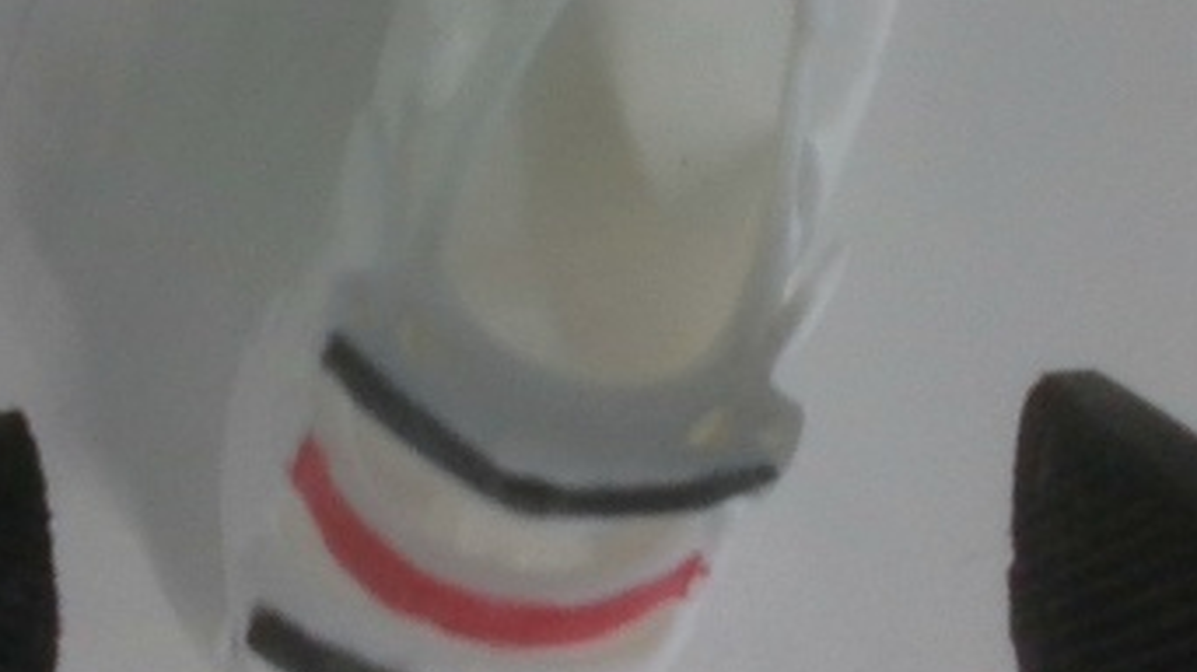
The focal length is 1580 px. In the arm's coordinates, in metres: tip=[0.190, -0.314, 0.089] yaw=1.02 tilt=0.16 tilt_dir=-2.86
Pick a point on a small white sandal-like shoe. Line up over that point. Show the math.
Small white sandal-like shoe: pixel (575, 155)
Spot straight below the gripper: (592, 243)
Offset right in the picture: about -0.001 m
Offset up in the picture: about 0.010 m
Picture right, in the arm's axes = (cos(yaw), sin(yaw)) = (cos(1.02), sin(1.02)) = (0.523, 0.852)
Picture up, in the arm's axes = (-sin(yaw), cos(yaw)) = (-0.852, 0.523)
Move = offset right * picture right + offset up * picture up = -0.001 * (0.523, 0.852) + 0.010 * (-0.852, 0.523) = (-0.009, 0.004) m
New position = tip + move = (0.190, -0.314) + (-0.009, 0.004) = (0.181, -0.310) m
Distance to move = sqrt((-0.009)^2 + 0.004^2) = 0.010 m
Lined up before the move (within 0.02 m)? 0.010 < 0.02, so yes
